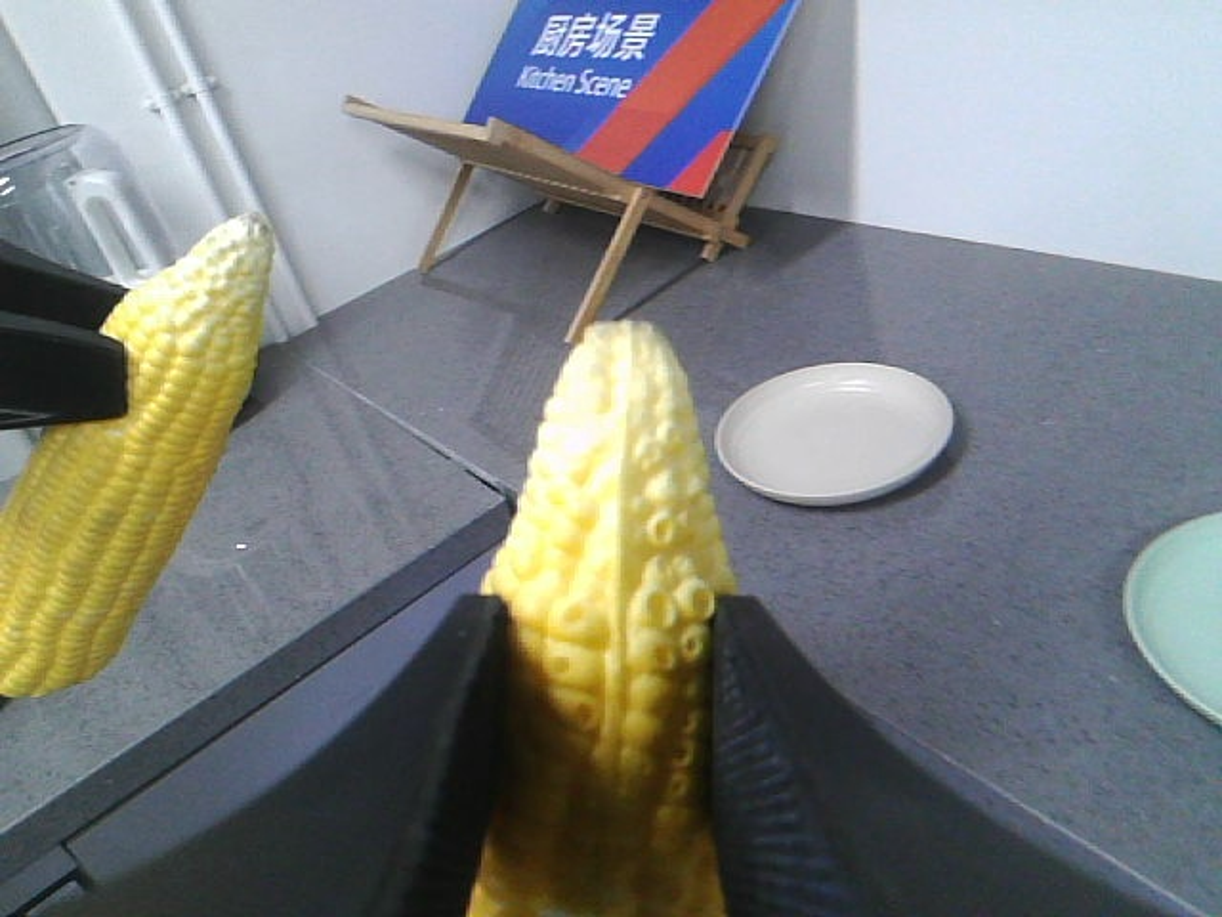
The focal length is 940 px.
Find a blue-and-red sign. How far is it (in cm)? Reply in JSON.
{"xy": [642, 86], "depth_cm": 112.5}
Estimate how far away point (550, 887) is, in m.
0.107
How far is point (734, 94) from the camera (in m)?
1.008
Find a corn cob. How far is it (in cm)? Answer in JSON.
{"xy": [107, 491], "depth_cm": 26.2}
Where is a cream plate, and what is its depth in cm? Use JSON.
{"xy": [829, 434], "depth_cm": 84.8}
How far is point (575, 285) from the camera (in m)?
1.268
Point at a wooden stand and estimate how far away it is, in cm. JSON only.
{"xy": [503, 148], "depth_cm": 103.0}
